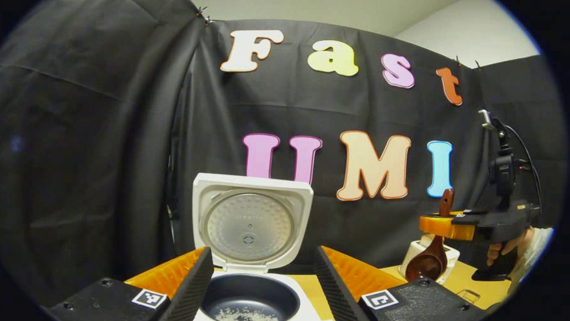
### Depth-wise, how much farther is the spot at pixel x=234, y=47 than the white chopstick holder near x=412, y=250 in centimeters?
30.0 cm behind.

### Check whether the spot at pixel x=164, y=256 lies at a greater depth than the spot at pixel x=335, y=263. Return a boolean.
true

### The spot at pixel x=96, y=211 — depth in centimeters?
Estimated at 35.3 cm.

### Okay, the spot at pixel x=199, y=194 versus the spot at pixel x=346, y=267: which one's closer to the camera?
Closer: the spot at pixel x=346, y=267

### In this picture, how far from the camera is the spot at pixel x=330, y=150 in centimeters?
79.0 cm or so.

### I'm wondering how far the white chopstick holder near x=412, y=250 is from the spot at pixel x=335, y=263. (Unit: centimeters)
That's roughly 70.4 cm.

